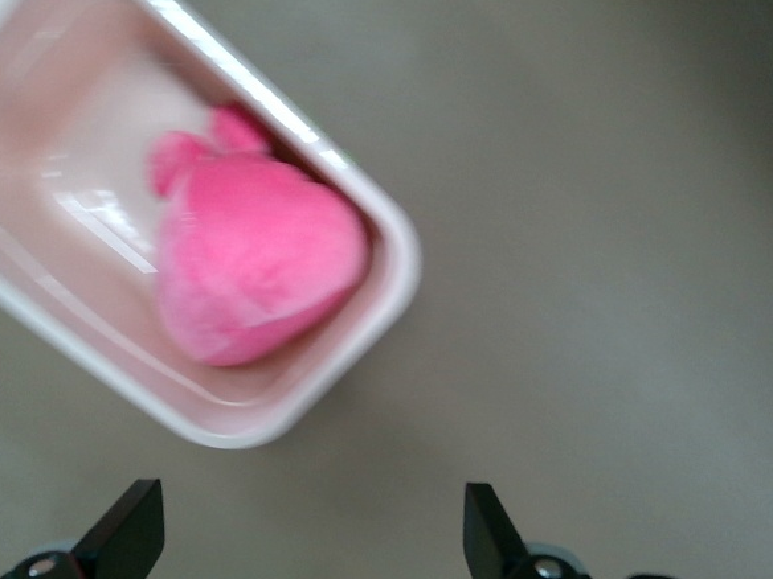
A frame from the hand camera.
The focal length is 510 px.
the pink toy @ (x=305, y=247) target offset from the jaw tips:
23 mm left, then 79 mm up, then 224 mm forward
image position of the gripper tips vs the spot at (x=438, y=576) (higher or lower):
higher
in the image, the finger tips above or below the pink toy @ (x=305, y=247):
below
